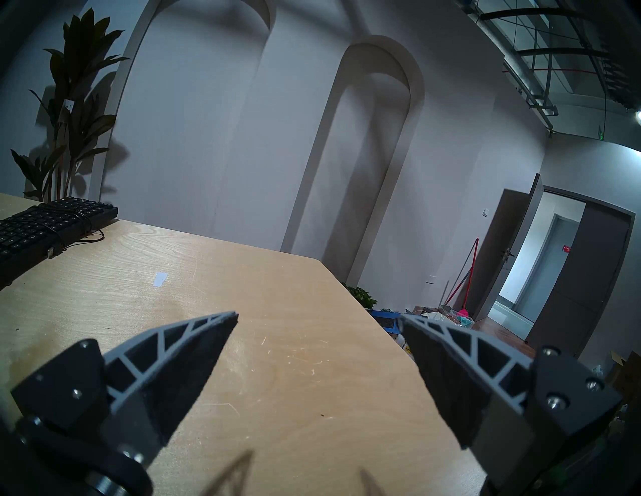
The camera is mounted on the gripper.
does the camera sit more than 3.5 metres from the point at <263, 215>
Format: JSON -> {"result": false}
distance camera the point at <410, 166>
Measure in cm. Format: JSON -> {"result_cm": 200.0}
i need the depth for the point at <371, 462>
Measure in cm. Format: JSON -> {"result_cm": 18.2}
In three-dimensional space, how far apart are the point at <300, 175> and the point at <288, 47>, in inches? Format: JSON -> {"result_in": 32.5}
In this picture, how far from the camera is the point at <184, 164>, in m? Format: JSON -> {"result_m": 1.576}
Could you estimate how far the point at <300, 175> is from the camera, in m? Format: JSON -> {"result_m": 1.699}
